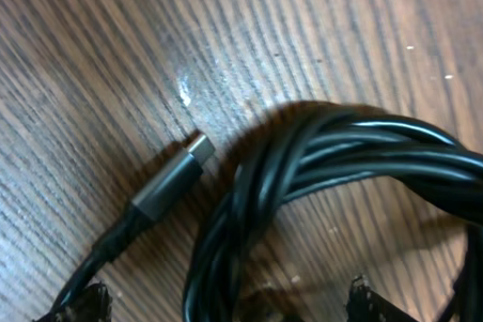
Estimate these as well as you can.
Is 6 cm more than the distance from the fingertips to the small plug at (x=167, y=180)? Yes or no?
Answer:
Yes.
